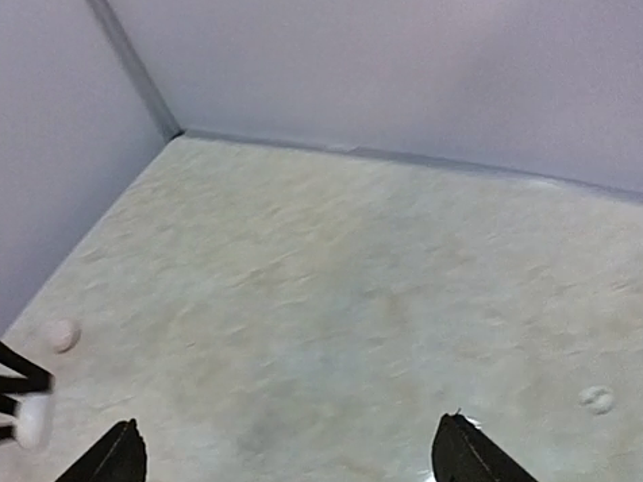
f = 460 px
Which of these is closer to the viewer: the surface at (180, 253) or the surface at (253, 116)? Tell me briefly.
The surface at (180, 253), it seems.
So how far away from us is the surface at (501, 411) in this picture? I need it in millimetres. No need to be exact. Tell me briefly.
Approximately 373 mm.
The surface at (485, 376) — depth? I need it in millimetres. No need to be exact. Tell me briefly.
About 400 mm from the camera.
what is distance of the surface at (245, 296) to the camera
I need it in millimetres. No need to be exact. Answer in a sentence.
I'd say 546 mm.
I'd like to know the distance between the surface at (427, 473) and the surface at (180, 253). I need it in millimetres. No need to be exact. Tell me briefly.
Roughly 439 mm in a straight line.
